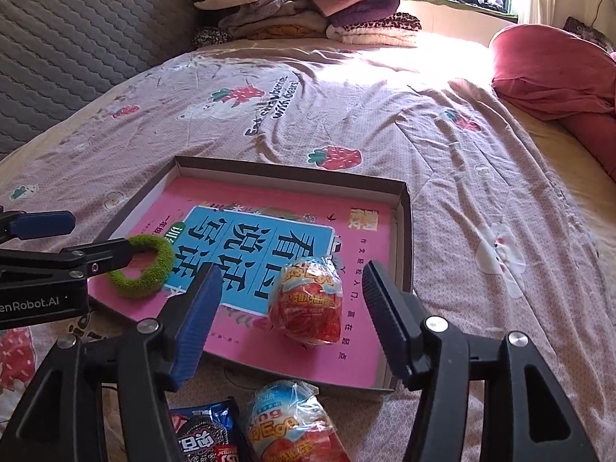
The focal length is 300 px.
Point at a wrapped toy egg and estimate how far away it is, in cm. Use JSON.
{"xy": [307, 300], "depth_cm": 18.4}
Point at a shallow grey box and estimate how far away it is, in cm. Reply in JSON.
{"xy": [403, 230], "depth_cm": 27.3}
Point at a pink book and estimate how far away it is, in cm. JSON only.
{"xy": [249, 201], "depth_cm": 33.9}
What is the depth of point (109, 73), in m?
0.78
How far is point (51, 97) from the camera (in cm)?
58.5
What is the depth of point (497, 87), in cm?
59.3
